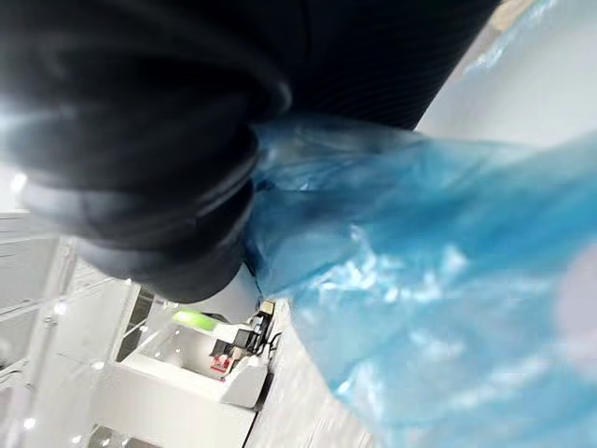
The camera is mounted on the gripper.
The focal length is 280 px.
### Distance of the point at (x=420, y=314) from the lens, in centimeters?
15 centimeters

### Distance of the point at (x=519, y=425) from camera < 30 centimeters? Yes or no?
Yes

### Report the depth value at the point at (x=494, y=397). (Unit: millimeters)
127 millimeters

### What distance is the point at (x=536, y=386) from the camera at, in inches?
5 inches

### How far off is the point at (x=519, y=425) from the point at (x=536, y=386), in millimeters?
19 millimeters

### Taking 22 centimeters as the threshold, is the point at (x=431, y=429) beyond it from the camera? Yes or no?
No

